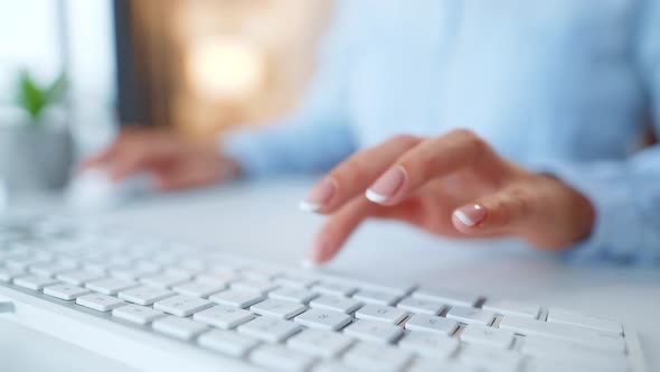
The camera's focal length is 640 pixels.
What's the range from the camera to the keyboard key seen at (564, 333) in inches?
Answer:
7.6
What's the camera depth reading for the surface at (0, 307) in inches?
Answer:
8.4
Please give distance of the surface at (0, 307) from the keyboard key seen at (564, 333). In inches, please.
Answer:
7.2
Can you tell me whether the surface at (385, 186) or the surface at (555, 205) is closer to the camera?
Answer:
surface at (385, 186)
